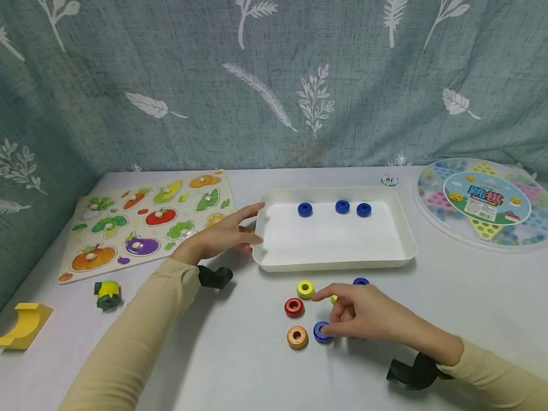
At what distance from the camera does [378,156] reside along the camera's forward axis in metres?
0.63

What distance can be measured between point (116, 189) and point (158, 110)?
0.690 feet

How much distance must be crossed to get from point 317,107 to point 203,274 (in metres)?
0.41

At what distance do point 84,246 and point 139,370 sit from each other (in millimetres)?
335

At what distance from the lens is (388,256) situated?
458 mm

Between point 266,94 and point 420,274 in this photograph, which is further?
point 266,94

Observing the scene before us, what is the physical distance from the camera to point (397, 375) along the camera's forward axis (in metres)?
0.30

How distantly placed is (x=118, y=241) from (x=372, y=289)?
45.7 centimetres

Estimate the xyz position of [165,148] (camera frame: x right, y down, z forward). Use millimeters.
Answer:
(-237, -142, 661)

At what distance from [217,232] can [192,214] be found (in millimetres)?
166

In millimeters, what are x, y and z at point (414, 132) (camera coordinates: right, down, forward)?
(319, -187, 591)

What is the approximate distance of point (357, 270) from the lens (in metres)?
0.46

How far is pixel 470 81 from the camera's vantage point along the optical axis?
50.2 centimetres

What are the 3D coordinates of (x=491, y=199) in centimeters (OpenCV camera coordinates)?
(44.1, -1.3, 50.4)

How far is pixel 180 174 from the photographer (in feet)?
2.23

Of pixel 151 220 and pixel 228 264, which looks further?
pixel 151 220

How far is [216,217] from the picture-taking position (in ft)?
1.84

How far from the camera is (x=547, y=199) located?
491 mm

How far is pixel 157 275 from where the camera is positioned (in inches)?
14.39

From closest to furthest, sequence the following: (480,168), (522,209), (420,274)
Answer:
(420,274)
(522,209)
(480,168)

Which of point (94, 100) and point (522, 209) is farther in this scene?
point (94, 100)

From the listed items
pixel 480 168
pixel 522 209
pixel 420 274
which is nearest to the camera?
pixel 420 274

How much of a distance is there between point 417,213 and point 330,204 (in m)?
0.17
